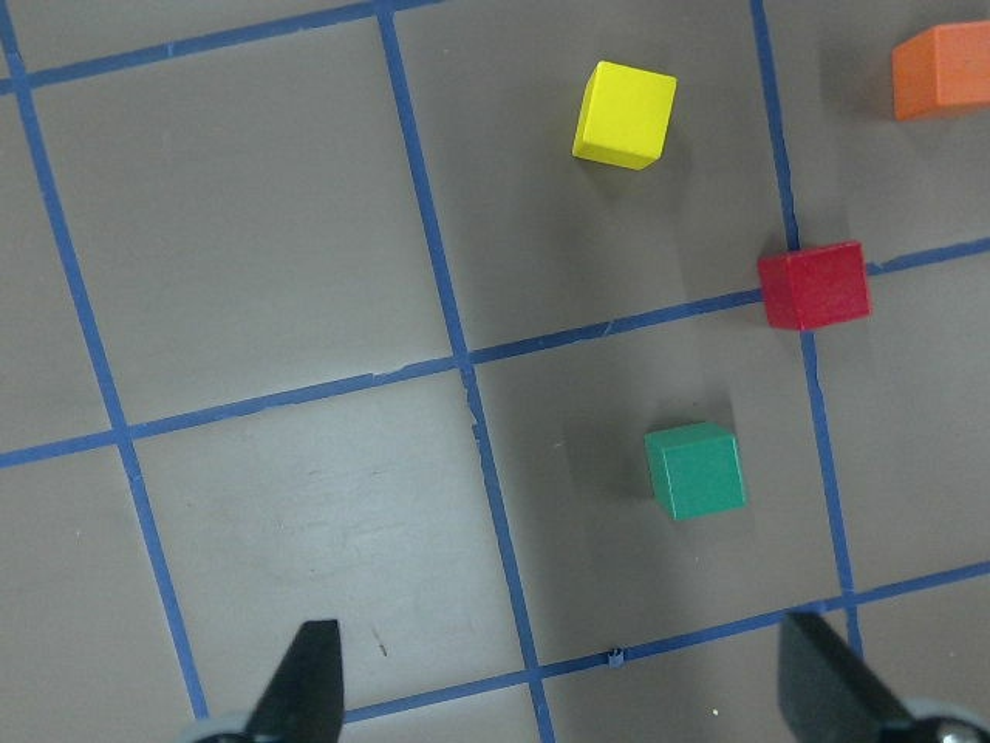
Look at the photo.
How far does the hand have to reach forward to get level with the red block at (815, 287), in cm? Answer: about 30.8cm
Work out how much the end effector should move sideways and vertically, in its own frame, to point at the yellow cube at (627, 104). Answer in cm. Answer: right 6.2cm, then up 18.7cm
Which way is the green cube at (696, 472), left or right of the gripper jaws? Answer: right
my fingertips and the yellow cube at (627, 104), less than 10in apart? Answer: no
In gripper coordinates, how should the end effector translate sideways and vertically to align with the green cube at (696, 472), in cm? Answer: right 11.4cm, then down 4.1cm
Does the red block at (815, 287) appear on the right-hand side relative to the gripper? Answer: yes
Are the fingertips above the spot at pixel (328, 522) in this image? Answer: no
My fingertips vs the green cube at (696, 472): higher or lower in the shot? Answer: lower
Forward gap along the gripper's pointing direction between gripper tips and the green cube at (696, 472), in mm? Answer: about 305mm
